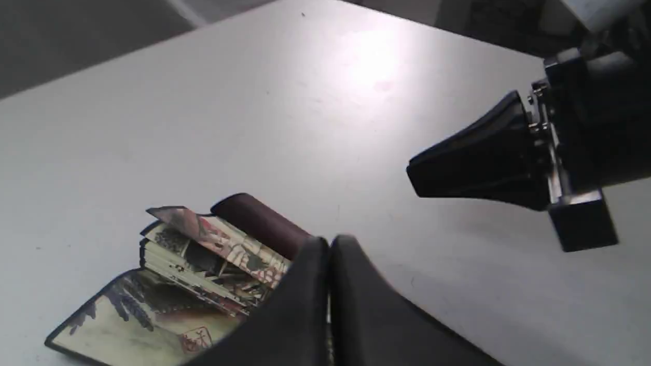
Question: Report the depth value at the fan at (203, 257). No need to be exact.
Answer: Somewhere near 25 cm.

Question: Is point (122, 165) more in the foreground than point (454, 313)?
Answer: no

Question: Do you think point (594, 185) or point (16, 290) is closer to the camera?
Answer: Point (594, 185) is the nearer one.

